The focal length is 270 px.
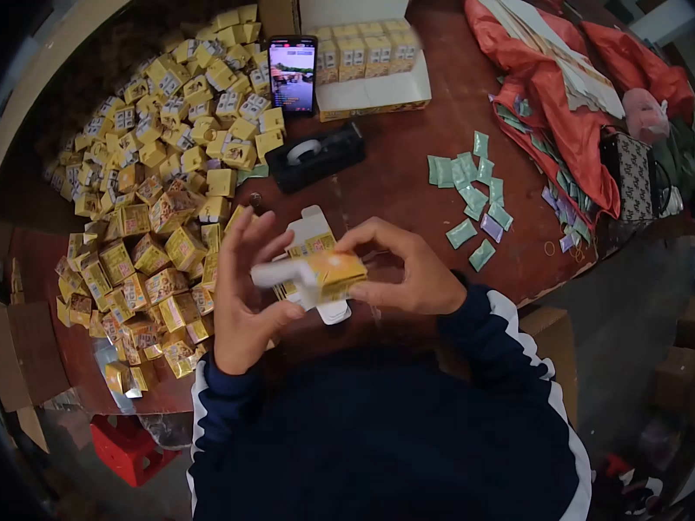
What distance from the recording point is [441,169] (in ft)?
1.419

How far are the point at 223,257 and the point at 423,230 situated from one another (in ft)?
1.039

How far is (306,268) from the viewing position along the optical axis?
24.4 centimetres

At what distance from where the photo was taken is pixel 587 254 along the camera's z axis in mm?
444

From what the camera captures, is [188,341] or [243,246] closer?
[243,246]

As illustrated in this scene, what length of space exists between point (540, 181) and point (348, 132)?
1.374 ft

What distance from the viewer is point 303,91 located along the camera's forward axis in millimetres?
368

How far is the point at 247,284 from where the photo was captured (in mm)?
266

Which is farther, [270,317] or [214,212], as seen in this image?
[214,212]

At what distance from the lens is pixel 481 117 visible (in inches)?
17.49

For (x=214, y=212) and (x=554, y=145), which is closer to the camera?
(x=214, y=212)

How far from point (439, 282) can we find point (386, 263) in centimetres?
7.9

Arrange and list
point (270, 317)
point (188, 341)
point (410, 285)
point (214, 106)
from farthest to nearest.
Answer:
point (214, 106), point (188, 341), point (410, 285), point (270, 317)

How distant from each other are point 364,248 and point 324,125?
26.7 centimetres

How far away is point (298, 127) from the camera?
0.432 m

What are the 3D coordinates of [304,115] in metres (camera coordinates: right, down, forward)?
(-0.082, -0.261, 0.428)

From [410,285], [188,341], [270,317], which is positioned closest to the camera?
[270,317]

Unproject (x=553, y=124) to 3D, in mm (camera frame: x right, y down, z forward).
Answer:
(418, -285, 374)

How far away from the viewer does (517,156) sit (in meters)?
0.443

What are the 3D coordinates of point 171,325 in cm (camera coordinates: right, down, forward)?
(-25.0, 9.0, 30.9)

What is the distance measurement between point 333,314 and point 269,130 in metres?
0.309

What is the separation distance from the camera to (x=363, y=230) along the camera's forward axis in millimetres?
256

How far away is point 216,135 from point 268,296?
28.7cm
